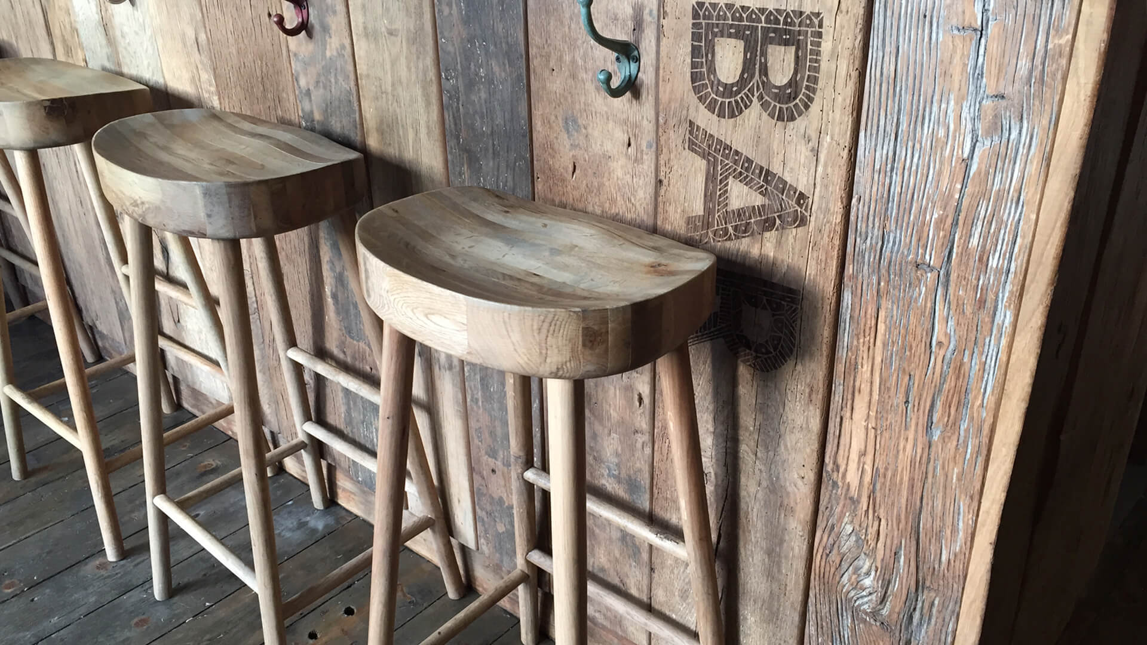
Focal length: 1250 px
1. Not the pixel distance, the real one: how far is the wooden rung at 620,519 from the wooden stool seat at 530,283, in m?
0.467 m
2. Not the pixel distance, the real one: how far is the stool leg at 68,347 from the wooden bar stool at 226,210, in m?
0.696 m
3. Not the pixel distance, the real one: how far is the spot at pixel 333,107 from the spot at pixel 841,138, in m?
0.795 m
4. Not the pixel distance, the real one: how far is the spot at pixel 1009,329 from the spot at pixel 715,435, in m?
0.415 m
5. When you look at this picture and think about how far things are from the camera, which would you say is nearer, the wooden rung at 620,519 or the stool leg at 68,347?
the wooden rung
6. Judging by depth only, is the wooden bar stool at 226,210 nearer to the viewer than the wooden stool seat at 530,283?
no
